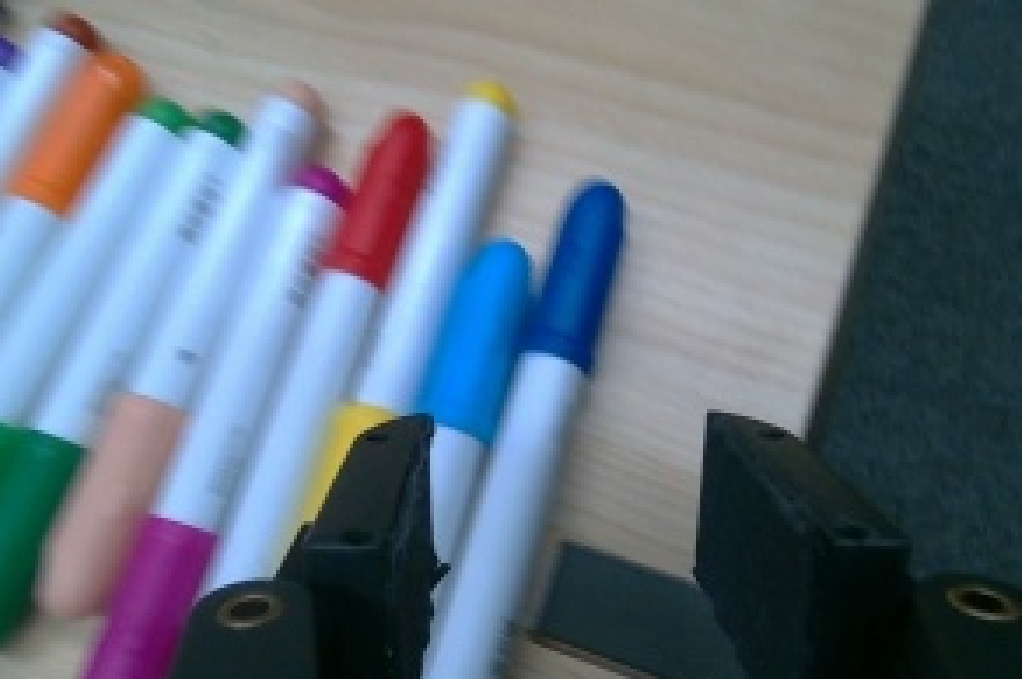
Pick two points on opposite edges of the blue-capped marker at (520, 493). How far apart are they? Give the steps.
Actual size ≈ 1.5 cm
Edge pixels: (484, 483), (552, 502)
Size in the image = √((552 - 484)² + (502 - 483)²) = 71 px
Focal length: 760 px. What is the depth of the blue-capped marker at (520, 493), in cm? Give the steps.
Depth = focal length × actual size / size in the image = 760 × 1.5 / 71 = 16.1 cm
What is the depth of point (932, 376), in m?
0.836
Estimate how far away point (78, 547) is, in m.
0.151
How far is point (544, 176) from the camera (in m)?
0.193
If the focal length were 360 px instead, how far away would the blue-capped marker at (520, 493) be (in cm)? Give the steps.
Depth = focal length × actual size / size in the image = 360 × 1.5 / 71 = 7.6 cm
